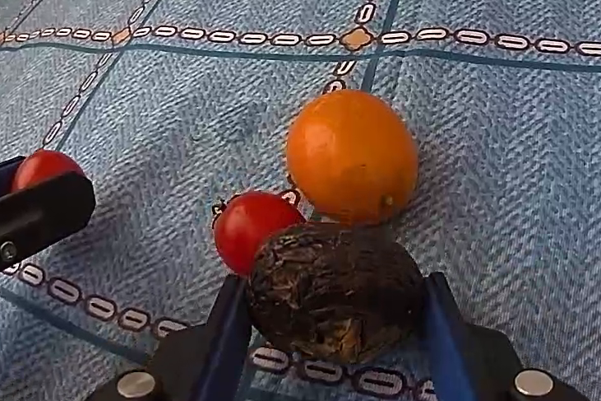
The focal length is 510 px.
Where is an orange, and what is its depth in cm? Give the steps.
Position in the image: (350, 155)
Endpoints: (309, 103), (396, 212)
Span in the image = sqrt((396 - 309)**2 + (212 - 103)**2) = 139 px
Real span ~ 4.0 cm
Distance from the camera = focal length * real span / span in the image = 510 * 4.0 / 139 = 14.7 cm
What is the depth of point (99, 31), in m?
0.26
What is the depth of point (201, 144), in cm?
18.7
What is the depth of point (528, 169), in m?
0.15
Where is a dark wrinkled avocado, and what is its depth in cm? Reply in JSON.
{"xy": [332, 292], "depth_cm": 10.3}
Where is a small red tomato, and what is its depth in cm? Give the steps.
Position in the image: (250, 218)
Endpoints: (219, 254), (281, 196)
Span in the image = sqrt((281 - 219)**2 + (254 - 196)**2) = 85 px
Real span ~ 2.4 cm
Distance from the camera = focal length * real span / span in the image = 510 * 2.4 / 85 = 14.4 cm
